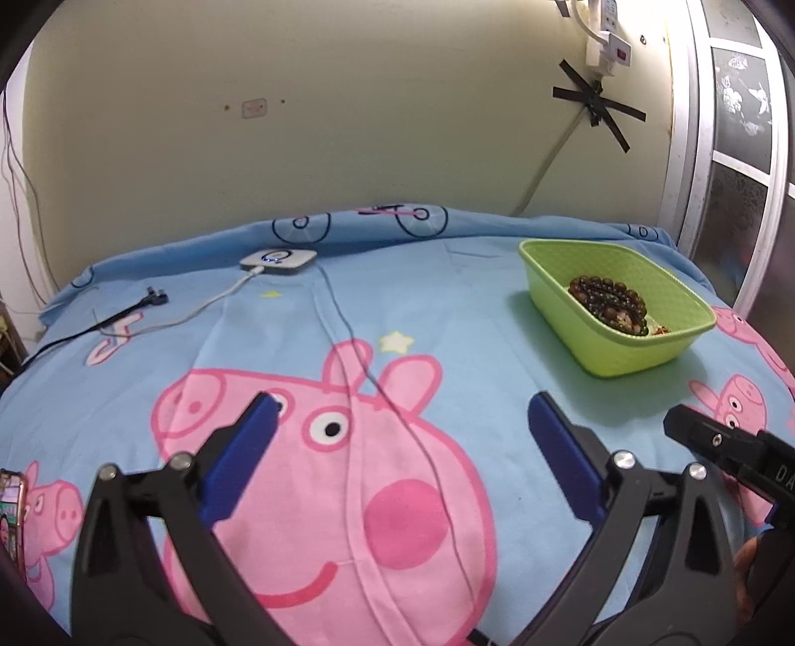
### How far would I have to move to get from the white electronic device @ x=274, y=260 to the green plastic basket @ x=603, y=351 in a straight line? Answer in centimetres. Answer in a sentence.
Measured point to point, the white electronic device @ x=274, y=260 and the green plastic basket @ x=603, y=351 are 35.3 centimetres apart.

